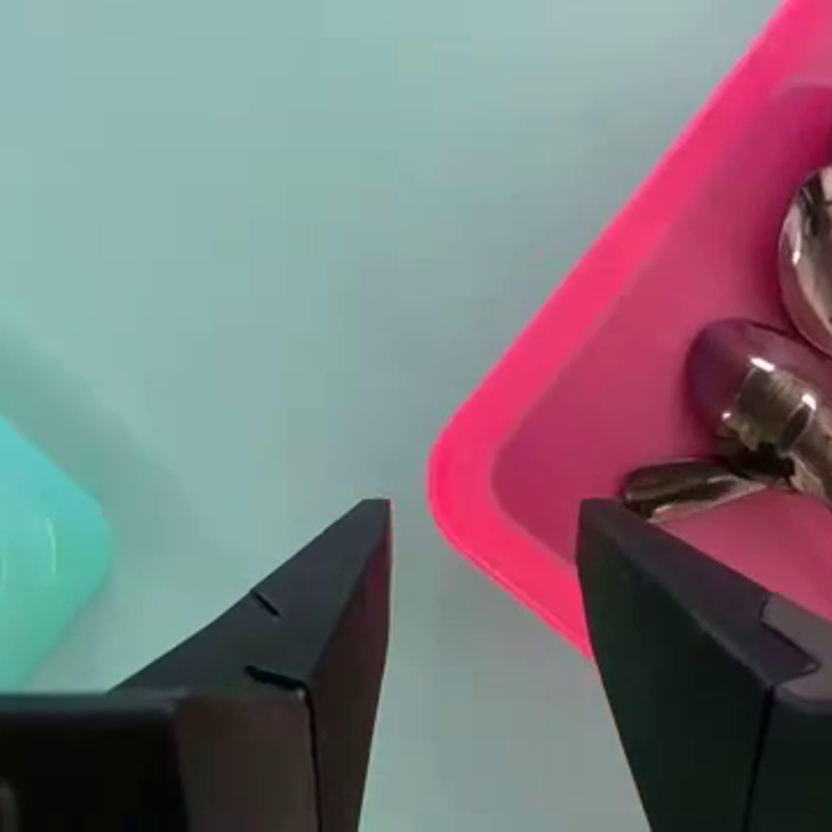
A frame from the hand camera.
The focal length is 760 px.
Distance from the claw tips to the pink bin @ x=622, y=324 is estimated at 14 centimetres.
